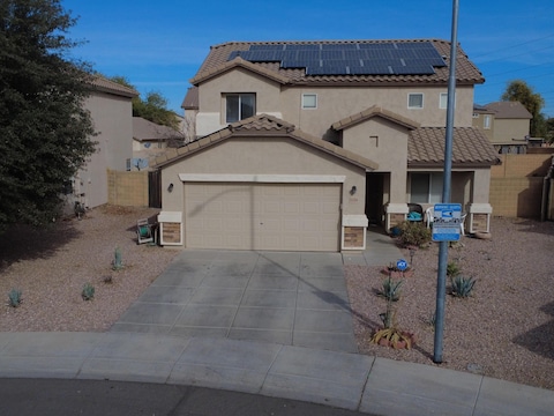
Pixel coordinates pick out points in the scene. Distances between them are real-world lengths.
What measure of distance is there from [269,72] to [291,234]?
7.05 metres

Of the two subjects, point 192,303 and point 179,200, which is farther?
point 179,200

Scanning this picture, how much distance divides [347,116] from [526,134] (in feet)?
177

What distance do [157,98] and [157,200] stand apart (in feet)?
170

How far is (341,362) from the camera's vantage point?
8.82 metres

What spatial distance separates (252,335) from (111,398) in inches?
117

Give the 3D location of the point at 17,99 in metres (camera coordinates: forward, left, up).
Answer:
(11.64, 5.38, 2.24)

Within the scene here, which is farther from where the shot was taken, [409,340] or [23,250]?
[23,250]

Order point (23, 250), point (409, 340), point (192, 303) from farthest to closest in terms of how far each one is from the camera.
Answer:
point (23, 250) → point (192, 303) → point (409, 340)

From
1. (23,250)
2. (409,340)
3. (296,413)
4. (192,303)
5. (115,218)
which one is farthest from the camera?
(115,218)

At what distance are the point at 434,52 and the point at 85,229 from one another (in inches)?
593

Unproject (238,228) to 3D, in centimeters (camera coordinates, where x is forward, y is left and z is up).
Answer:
(1654, 112, -59)

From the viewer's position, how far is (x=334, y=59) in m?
22.8

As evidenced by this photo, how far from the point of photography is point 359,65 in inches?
863

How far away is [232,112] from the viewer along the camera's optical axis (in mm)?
21241

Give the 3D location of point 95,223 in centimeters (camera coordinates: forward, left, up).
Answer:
(2116, 682, -59)

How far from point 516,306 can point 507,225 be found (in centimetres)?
1099

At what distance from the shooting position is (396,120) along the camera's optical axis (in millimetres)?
18283

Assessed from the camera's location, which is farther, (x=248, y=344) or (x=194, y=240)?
(x=194, y=240)

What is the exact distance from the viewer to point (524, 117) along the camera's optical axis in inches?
2654

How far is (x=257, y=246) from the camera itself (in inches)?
649

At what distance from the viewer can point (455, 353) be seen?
9.09 metres

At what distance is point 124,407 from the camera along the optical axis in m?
7.38
